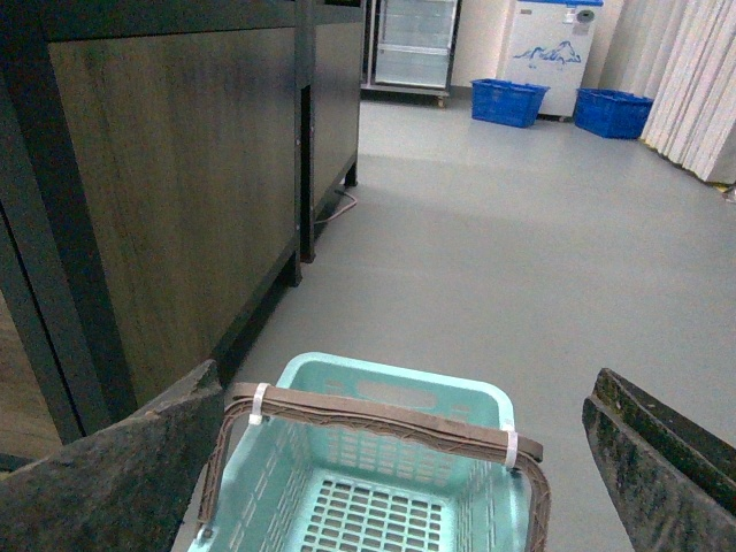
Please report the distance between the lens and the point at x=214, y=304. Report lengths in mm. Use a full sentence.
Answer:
The point at x=214, y=304 is at a depth of 653 mm.
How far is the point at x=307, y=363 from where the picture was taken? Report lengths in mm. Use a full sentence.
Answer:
In this image, the depth of the point at x=307, y=363 is roughly 588 mm.
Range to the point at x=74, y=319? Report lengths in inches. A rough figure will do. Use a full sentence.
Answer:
Seen from the camera, the point at x=74, y=319 lies at a depth of 15 in.
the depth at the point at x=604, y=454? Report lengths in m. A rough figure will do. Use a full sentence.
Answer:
The estimated depth of the point at x=604, y=454 from the camera is 0.09 m.
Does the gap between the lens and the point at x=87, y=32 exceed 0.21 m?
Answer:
Yes
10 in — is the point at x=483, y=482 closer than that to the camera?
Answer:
No
